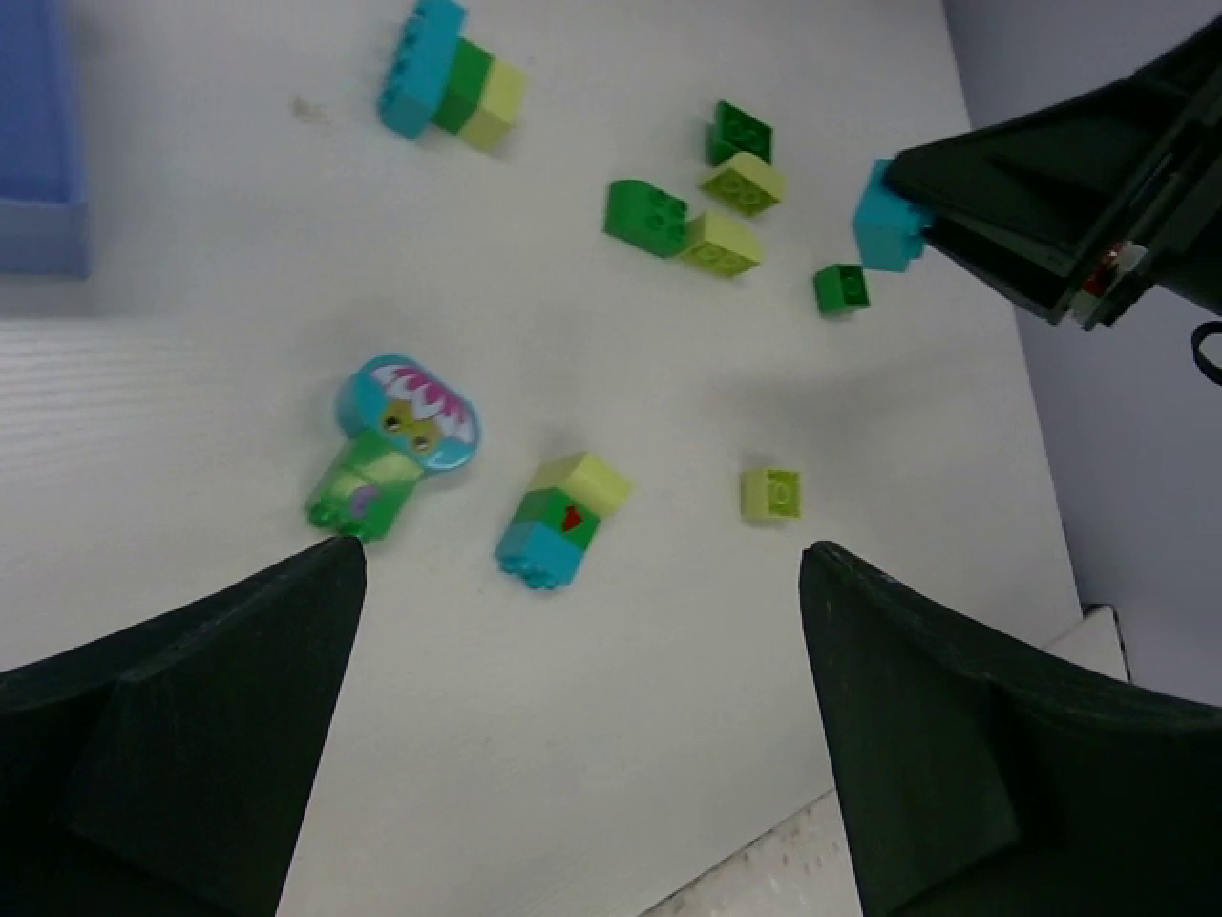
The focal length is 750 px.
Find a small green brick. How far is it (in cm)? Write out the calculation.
Position in the image: (842, 291)
Edge pixels: (816, 295), (866, 282)
Size in the image = sqrt((866 - 816)**2 + (295 - 282)**2) = 52 px
Real size ~ 3.6 cm
Depth = focal length * real size / size in the image = 750 * 3.6 / 52 = 51.9 cm
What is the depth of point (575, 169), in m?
0.435
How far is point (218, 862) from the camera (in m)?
0.095
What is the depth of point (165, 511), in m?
0.301
